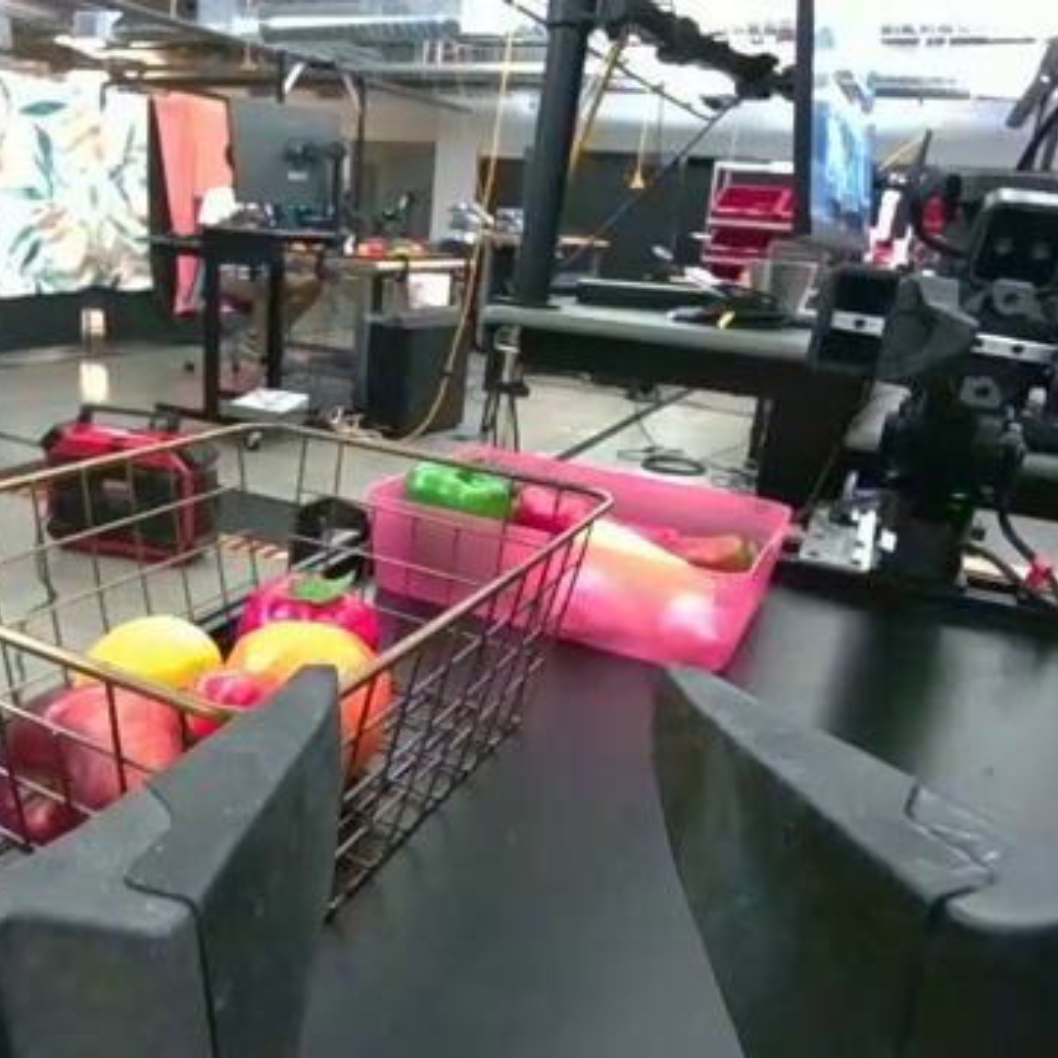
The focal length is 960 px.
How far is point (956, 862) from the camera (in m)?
0.06
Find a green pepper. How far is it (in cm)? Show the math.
Position in the image: (459, 489)
Opposite edges: (406, 478), (513, 500)
Span in pixels = sqrt((513 - 406)^2 + (500 - 478)^2) = 109 px
Actual span ≈ 7.4 cm
Depth = focal length * actual span / span in pixels = 960 * 7.4 / 109 = 65.2 cm
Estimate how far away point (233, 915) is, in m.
0.07
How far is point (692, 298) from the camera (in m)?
1.26
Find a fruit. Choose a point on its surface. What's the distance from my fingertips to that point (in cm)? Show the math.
Where the fingertips would meet: at (502, 704), depth ≈ 11.0 cm
Fruit: at (310, 598), depth ≈ 46.8 cm
Forward = object depth - fingertip depth = 46.8 - 11.0 = 35.8 cm
Right of the fingertips ≈ -6.1 cm
Down from the fingertips ≈ 1.0 cm
Straight-line distance = sqrt(forward^2 + right^2 + down^2) = sqrt(35.8^2 + (-6.1)^2 + 1.0^2) = 36.3 cm
